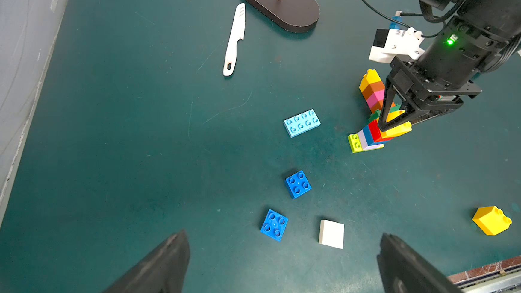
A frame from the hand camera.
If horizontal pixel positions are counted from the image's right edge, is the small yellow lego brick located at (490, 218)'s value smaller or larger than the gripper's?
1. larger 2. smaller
2

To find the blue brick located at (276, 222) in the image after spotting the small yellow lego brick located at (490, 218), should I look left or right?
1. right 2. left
2

